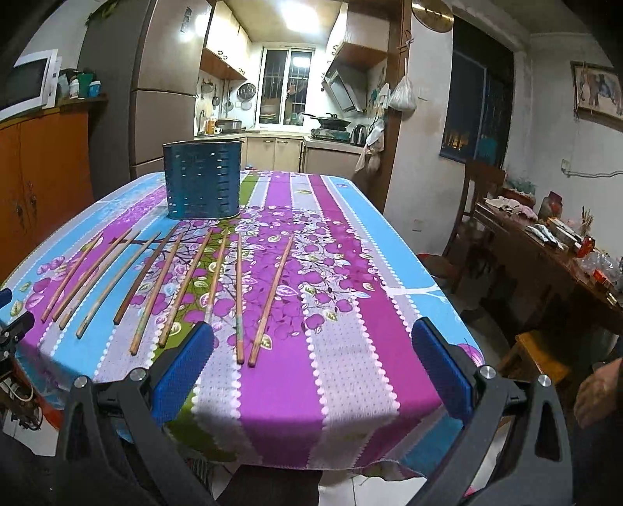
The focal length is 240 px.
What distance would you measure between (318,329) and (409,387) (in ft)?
0.34

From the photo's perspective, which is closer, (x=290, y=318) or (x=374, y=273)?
(x=290, y=318)

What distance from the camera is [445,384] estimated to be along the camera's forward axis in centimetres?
7.2

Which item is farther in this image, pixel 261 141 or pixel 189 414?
pixel 261 141

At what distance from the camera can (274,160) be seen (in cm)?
307.6

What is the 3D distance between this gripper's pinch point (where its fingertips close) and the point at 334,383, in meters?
0.08

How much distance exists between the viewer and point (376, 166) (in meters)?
1.55

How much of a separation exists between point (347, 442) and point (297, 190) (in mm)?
572

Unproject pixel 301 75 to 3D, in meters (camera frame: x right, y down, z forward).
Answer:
(-0.191, -2.831, 2.923)

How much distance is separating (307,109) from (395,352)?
3.80 meters

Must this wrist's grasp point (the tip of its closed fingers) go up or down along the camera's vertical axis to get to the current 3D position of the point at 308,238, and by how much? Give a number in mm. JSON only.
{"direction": "up", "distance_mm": 66}

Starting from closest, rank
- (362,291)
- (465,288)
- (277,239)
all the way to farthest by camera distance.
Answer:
(362,291) < (277,239) < (465,288)

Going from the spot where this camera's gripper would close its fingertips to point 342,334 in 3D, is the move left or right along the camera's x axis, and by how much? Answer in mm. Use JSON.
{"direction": "right", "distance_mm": 27}

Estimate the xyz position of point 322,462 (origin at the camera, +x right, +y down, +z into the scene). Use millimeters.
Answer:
(9, 185, 156)

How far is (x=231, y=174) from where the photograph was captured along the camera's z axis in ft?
1.25

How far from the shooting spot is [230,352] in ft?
0.61

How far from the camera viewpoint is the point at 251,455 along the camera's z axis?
0.461ft

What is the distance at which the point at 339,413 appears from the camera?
14.9 cm

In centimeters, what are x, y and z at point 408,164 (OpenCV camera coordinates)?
(66.0, -64.7, 148.4)

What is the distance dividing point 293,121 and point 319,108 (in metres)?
0.47

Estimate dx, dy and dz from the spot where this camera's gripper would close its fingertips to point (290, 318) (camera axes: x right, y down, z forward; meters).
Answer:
(-0.024, 0.024, 0.101)

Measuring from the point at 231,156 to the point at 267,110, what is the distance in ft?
11.73

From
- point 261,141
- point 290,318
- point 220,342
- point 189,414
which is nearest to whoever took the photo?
point 189,414

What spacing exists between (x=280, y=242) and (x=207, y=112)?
3.13 metres

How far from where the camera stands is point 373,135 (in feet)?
4.87

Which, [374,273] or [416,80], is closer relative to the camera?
[374,273]

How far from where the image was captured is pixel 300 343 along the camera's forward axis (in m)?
0.21
